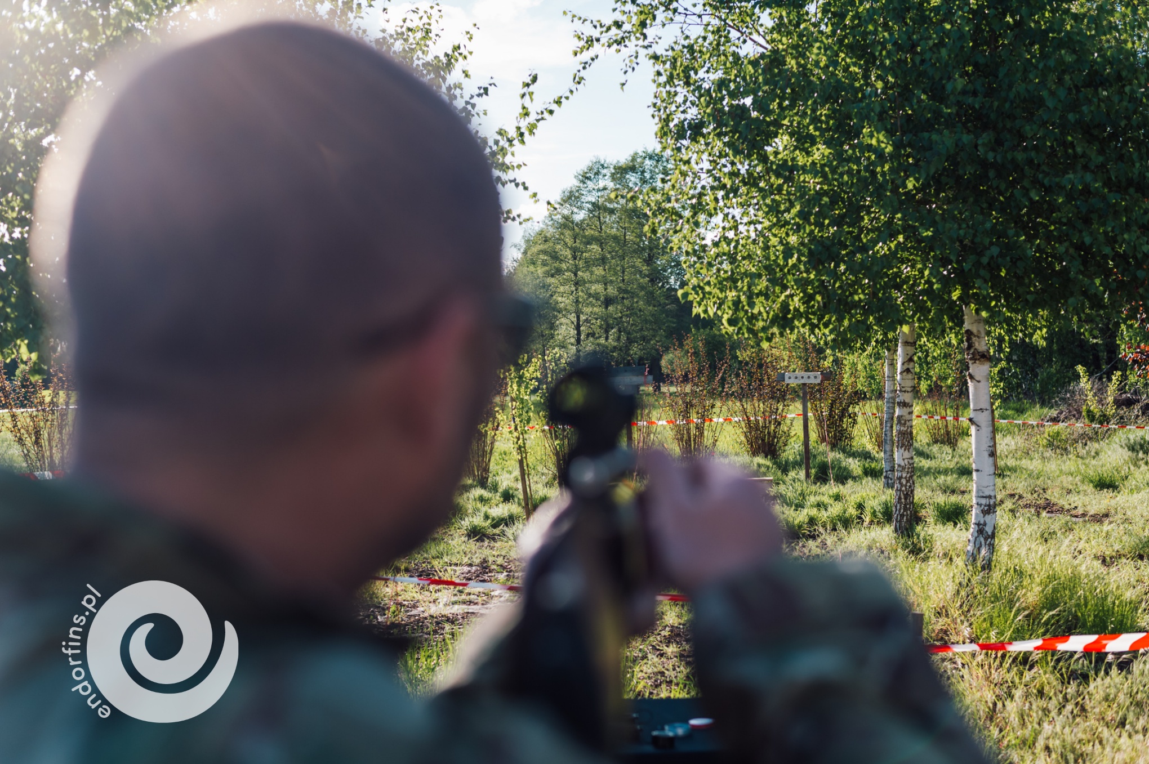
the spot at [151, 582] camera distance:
17.8 in
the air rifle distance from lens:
20.3 in
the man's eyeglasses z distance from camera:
19.2 in
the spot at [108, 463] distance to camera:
18.3 in
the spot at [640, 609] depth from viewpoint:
20.7 in
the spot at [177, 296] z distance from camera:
18.2 in
